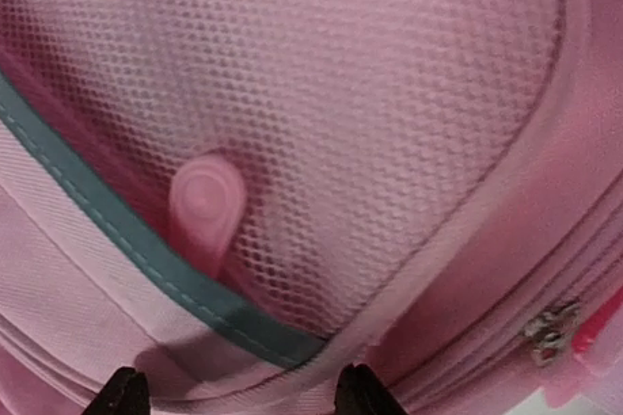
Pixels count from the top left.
<question>Is the bag at (236, 113) less than 10 cm away from the gripper tips or not? Answer yes or no.</question>
<answer>yes</answer>
<question>How far sideways must you move the gripper to be aligned with the grey reflective strip at (273, 341) in cm?</question>
<answer>right by 0.3 cm</answer>
<question>In the gripper's frame of reference, is the grey reflective strip at (273, 341) up or down from the jaws' axis, and how much in cm?</question>
<answer>up by 1.5 cm</answer>
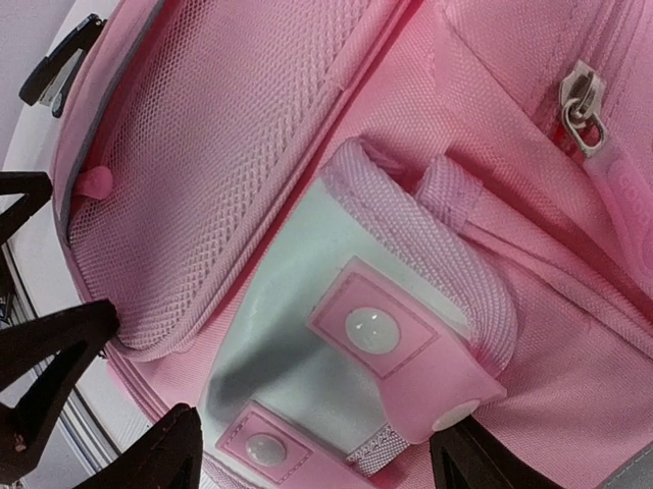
<question>Is the bag at (359, 218) less than 10 cm away from the gripper tips or not? Answer yes or no.</question>
<answer>yes</answer>
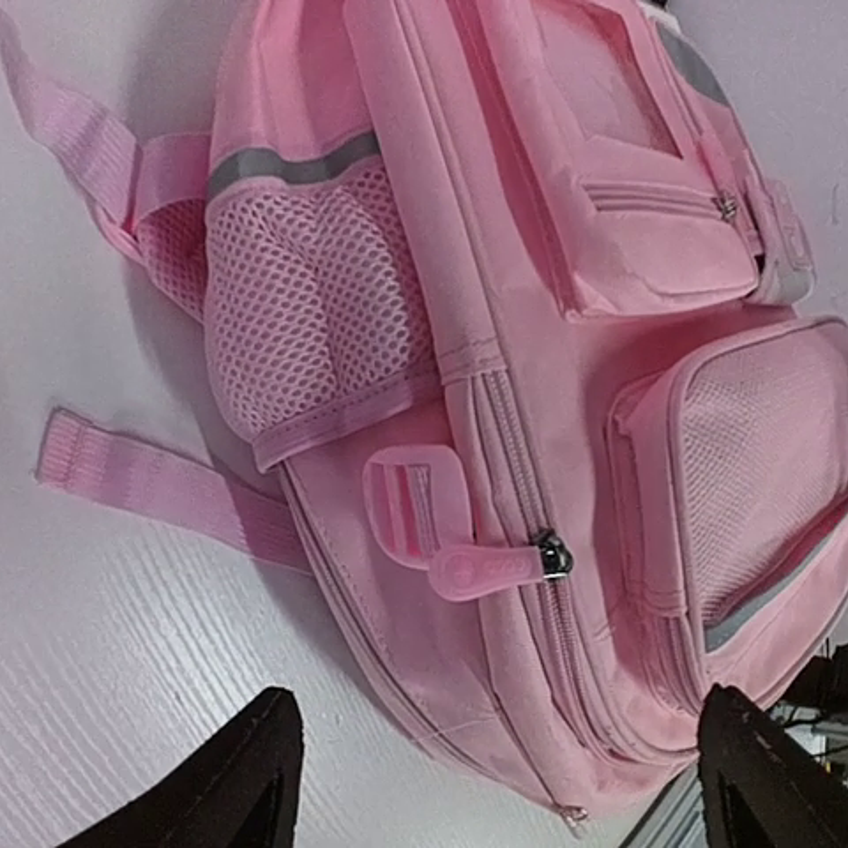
<question>Is the grey reflective strip at (249, 163) less than 20 cm away from the gripper tips or not? Answer yes or no.</question>
<answer>yes</answer>
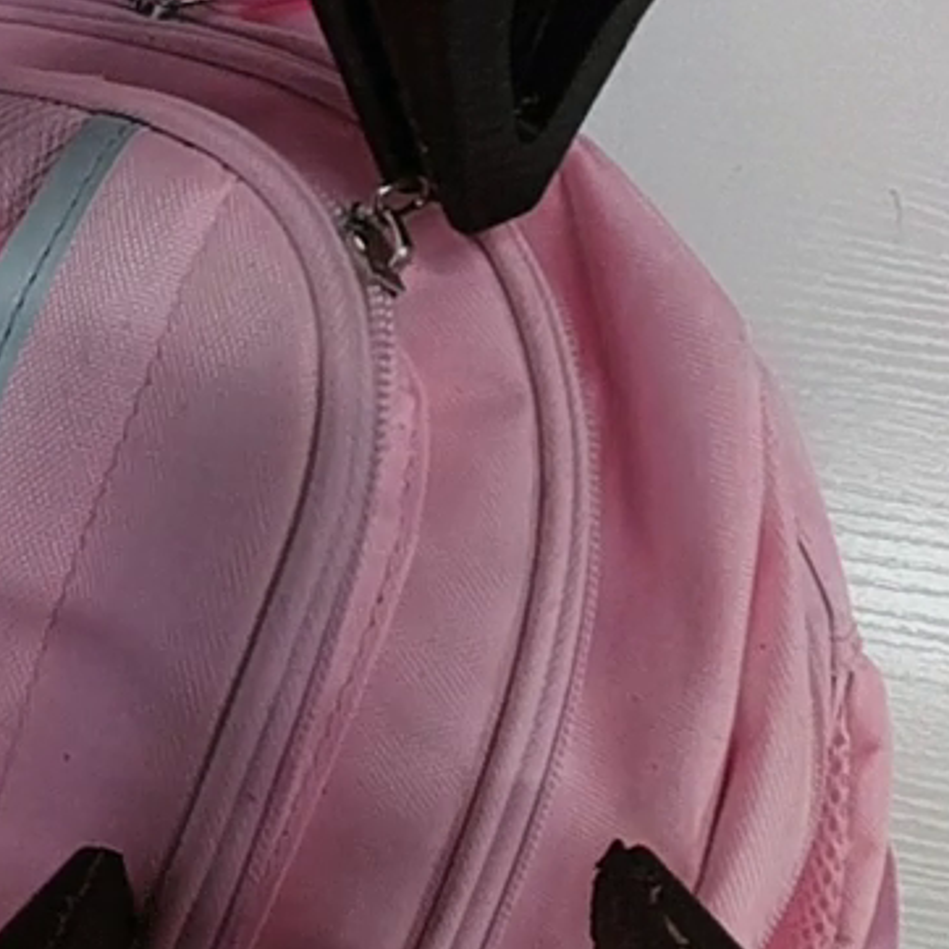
<question>Is the metal zip slider at (376, 229) less than 4 cm away from the gripper tips or not? Answer yes or no.</question>
<answer>no</answer>
